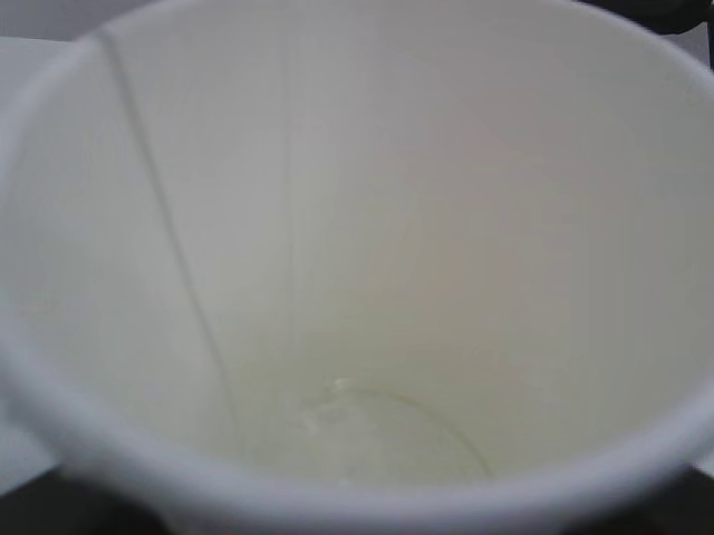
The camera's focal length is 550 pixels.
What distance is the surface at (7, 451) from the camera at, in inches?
approx. 7.7 in

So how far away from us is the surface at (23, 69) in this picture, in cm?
approx. 40.8 cm

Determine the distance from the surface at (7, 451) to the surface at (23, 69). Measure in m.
approx. 0.318 m

